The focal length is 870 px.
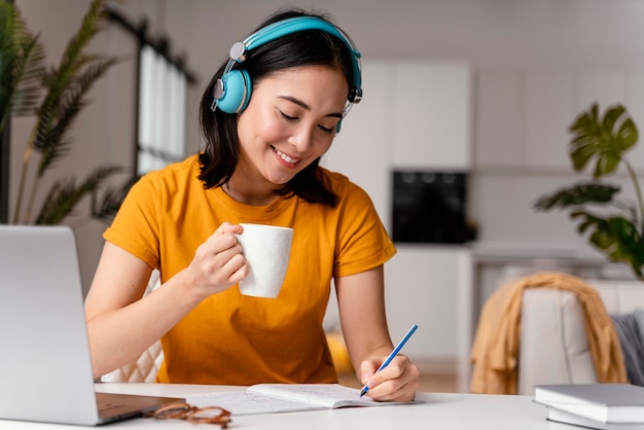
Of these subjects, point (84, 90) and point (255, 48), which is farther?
point (84, 90)

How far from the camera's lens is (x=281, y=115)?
148 cm

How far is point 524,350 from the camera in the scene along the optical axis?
294 cm

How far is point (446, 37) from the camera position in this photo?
7.80 m

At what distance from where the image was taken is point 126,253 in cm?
151

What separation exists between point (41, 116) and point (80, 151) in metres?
1.83

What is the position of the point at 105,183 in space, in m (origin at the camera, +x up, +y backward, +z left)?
(0.22, -5.95, 1.49)

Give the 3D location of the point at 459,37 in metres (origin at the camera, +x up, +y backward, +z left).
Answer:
(1.60, -7.80, -1.23)

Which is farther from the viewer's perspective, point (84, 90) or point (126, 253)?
point (84, 90)

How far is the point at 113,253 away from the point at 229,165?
0.28 metres

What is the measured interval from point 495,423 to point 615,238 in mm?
2498

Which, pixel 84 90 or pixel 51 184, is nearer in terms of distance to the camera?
pixel 84 90

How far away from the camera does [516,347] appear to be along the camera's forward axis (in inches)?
119

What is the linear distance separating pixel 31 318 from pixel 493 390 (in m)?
2.28

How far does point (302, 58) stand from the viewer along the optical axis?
4.92 feet

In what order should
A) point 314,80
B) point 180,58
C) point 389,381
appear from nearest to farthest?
point 389,381 → point 314,80 → point 180,58

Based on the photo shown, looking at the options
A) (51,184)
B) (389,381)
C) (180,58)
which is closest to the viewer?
(389,381)

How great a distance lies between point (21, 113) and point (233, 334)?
209 centimetres

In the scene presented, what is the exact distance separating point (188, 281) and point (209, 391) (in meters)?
0.19

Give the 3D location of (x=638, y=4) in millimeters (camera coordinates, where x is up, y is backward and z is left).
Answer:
(1904, -7848, -2863)

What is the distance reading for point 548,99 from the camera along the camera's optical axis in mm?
7434

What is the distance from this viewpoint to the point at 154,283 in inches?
67.5

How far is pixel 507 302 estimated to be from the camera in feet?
9.84
